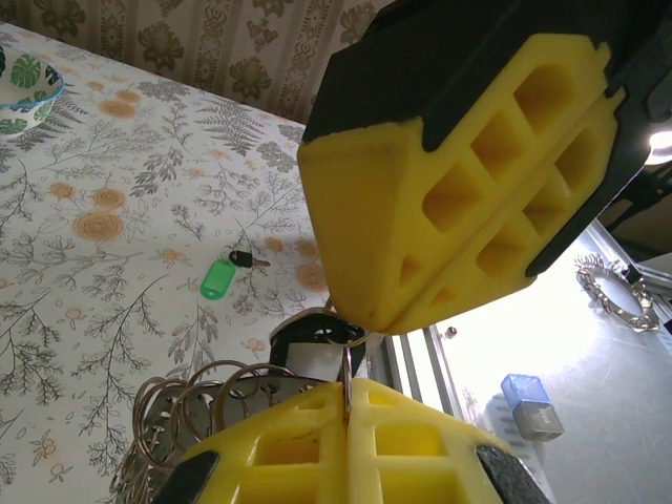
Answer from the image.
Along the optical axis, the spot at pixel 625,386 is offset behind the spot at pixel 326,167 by 16.2 inches.
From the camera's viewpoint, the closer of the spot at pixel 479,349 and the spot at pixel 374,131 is the spot at pixel 374,131.
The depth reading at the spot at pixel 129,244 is 14.2 inches.
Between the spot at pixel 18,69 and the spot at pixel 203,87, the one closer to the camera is the spot at pixel 18,69.
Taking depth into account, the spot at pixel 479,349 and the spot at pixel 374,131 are 16.4 inches apart.
